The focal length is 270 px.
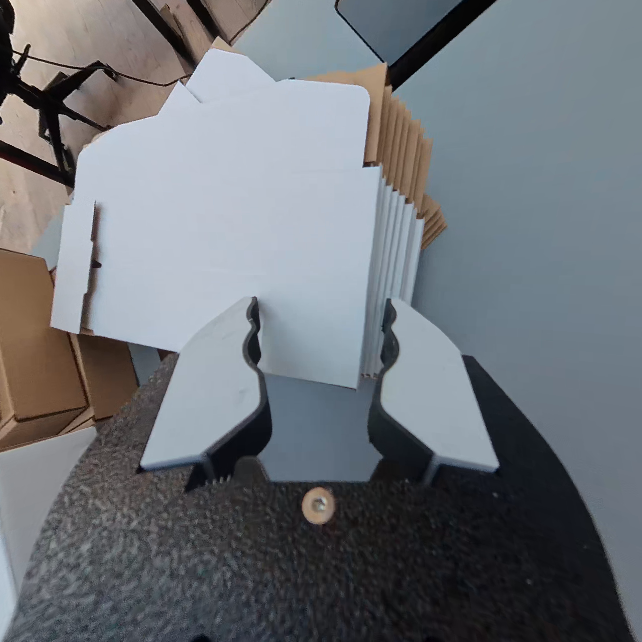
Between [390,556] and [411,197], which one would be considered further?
[411,197]

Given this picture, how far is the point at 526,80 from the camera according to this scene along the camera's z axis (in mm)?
179

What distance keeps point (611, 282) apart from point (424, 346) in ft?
0.49

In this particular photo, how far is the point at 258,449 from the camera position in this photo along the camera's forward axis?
0.245 ft

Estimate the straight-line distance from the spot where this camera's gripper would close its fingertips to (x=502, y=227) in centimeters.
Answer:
13.5

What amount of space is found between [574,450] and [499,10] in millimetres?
294

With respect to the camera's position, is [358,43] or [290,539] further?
[358,43]

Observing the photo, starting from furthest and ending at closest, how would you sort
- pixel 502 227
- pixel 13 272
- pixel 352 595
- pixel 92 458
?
1. pixel 13 272
2. pixel 502 227
3. pixel 92 458
4. pixel 352 595

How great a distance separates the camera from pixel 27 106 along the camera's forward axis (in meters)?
1.93

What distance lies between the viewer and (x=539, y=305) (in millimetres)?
167

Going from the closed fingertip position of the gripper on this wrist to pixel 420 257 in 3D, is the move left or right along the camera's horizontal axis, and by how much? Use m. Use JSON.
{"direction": "right", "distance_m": 0.073}

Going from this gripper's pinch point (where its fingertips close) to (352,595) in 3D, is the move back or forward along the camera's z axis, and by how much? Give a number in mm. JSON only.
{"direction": "back", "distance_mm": 104}

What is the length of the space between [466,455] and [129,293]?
0.21 meters

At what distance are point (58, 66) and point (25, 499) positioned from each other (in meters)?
3.04

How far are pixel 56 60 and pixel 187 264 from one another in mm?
3044

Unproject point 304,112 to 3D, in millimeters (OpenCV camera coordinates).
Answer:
(-8, -102, 132)

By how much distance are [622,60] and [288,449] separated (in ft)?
1.12

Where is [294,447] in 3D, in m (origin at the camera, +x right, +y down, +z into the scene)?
(-0.022, 0.105, 0.224)

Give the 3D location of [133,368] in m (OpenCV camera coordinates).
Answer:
(-0.184, 0.046, 0.264)

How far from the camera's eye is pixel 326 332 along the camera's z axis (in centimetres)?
12.4

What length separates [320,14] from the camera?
0.24m

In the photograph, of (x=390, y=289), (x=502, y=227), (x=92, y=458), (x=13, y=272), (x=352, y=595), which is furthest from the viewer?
(x=13, y=272)

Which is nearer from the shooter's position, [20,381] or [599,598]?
[599,598]

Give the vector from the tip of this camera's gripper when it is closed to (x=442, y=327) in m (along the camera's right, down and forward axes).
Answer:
(0.085, 0.016, 0.044)

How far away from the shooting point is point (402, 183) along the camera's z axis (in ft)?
0.50

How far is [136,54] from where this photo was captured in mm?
1541

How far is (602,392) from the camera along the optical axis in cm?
15.3
